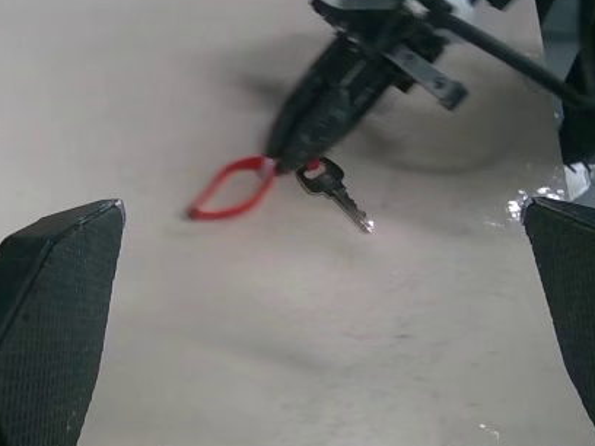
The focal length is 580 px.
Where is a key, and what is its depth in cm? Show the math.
Pixel: (325, 181)
Opposite edges: (318, 173), (372, 228)
Size in pixels = √((372 - 318)² + (228 - 173)²) = 77 px
Real size ≈ 3.9 cm
Depth = focal length × real size / size in pixels = 580 × 3.9 / 77 = 29.4 cm
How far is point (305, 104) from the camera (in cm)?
28.8
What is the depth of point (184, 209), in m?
0.298
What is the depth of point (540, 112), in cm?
32.6
